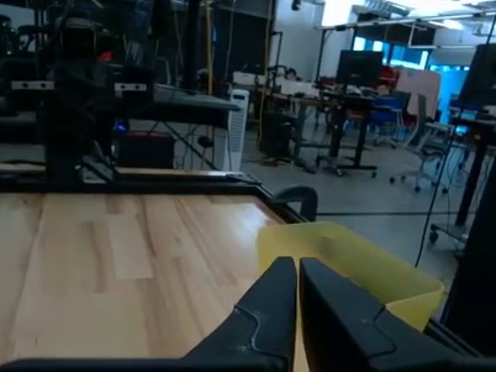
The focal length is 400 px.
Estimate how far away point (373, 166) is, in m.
5.16
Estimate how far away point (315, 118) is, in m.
5.45
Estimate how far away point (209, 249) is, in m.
0.56
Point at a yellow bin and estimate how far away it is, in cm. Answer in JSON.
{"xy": [415, 303], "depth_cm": 37.7}
